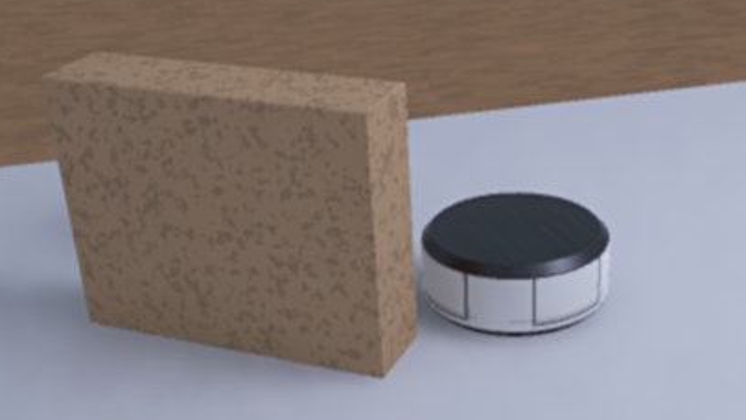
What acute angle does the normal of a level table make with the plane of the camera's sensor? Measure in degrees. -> approximately 24 deg
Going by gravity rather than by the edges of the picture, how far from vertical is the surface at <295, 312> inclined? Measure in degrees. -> approximately 0 deg
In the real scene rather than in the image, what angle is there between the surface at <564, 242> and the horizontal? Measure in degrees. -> approximately 0 deg
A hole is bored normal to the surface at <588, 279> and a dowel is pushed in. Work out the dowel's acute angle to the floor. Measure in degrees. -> approximately 0 deg
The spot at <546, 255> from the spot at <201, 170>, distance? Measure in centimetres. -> approximately 14.8 cm
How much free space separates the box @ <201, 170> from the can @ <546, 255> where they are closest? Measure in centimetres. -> approximately 1.5 cm
